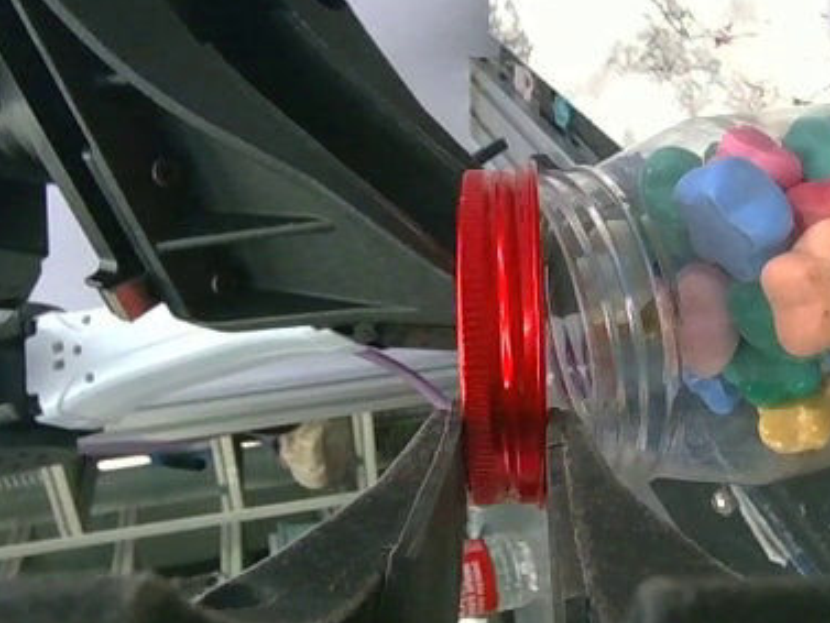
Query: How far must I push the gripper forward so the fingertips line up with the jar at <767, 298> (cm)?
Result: 1.3 cm
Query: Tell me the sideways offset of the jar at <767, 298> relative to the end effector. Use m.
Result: 0.042 m right
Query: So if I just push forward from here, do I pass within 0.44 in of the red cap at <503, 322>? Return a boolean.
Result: False
